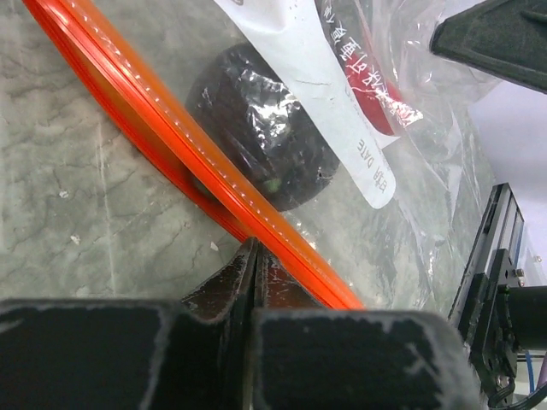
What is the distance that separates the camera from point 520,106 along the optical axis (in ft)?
1.67

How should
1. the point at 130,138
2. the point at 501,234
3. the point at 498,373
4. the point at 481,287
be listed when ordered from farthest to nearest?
the point at 501,234, the point at 481,287, the point at 498,373, the point at 130,138

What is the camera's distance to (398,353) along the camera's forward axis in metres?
0.03

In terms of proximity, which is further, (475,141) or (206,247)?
(475,141)

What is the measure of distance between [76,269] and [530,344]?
1.325 feet

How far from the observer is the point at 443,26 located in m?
0.15

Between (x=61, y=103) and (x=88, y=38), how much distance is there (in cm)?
3.8

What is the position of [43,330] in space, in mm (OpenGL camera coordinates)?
(-21, -11, -30)

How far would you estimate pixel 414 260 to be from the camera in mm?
261

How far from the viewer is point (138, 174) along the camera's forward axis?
0.13 m

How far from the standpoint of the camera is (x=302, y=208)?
7.22 inches

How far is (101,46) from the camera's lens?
86 millimetres

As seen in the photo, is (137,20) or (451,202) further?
(451,202)

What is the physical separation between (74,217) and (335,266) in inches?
5.29

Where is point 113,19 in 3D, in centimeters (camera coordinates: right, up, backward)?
(-6.5, 7.7, -13.5)

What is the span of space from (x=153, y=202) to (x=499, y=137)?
0.60 m

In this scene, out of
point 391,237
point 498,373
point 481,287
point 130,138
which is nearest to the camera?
point 130,138

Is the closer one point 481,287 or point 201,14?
point 201,14

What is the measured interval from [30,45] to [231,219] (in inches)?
3.62

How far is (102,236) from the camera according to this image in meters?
0.11

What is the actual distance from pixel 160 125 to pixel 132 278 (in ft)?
0.18

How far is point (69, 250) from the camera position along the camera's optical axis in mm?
104

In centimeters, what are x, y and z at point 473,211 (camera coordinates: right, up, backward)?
(24.2, -0.5, -40.0)
